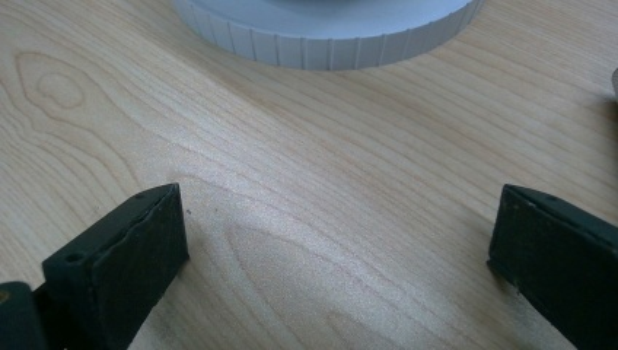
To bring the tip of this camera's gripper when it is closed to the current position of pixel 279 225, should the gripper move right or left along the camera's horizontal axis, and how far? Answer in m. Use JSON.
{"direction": "left", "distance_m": 0.018}

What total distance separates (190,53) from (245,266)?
0.310 feet

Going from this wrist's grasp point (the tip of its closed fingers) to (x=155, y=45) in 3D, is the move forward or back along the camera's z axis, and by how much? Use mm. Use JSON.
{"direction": "forward", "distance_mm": 25}

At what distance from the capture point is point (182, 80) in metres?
0.13

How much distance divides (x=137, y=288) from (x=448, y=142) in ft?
0.34

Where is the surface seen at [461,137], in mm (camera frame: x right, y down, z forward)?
(55, -13, 114)

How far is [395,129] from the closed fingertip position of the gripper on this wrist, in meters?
0.03

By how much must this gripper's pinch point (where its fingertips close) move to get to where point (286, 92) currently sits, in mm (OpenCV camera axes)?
(-17, -39, 12)

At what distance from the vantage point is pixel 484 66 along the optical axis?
0.13 metres

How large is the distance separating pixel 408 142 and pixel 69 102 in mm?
131

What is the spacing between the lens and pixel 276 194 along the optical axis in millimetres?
105

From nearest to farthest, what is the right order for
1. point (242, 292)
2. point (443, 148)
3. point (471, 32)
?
1. point (242, 292)
2. point (443, 148)
3. point (471, 32)

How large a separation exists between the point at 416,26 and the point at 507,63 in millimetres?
44

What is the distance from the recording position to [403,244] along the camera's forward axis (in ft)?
0.32

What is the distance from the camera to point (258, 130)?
0.12 metres

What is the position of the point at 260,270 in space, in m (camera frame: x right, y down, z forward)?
(-0.014, 0.028, 0.094)

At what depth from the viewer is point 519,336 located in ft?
0.28

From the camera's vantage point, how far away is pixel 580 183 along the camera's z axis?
10.5 centimetres

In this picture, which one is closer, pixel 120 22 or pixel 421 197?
pixel 421 197

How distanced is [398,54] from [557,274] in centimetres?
9.5

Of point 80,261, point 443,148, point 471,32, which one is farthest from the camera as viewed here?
point 471,32

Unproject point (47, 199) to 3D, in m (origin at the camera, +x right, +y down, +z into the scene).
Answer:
(-0.087, 0.008, 0.105)

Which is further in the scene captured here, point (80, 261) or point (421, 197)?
point (421, 197)

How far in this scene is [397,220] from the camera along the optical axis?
0.10 metres

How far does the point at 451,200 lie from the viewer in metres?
0.10

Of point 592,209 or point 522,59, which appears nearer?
point 592,209

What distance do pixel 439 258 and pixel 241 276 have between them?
0.194 ft
